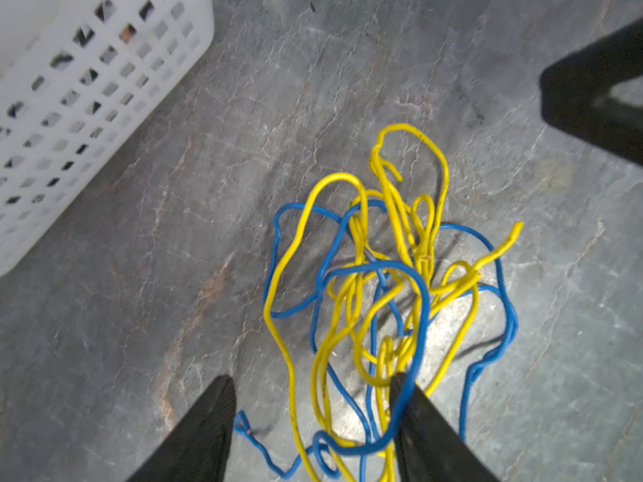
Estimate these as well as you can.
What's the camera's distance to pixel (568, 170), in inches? The range from the camera to pixel (568, 170) is 6.3 in.
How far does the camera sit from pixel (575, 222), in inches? Pixel (575, 222) sits 6.4 in from the camera.
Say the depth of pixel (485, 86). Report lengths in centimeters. Relative to the camera, pixel (485, 86) sits at a depth of 15.9 cm.
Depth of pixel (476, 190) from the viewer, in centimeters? The estimated depth of pixel (476, 190) from the camera is 16.0 cm.
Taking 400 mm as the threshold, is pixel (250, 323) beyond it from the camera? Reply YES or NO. NO
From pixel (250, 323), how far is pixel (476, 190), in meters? A string stretched from pixel (250, 323) to pixel (476, 190) would measure 0.150 m.
